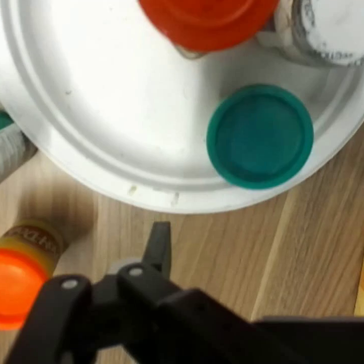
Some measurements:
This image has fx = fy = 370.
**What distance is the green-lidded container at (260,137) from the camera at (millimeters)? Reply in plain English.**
The green-lidded container at (260,137) lies at roughly 175mm from the camera.

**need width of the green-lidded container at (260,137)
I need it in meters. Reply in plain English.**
The green-lidded container at (260,137) is roughly 0.05m across.

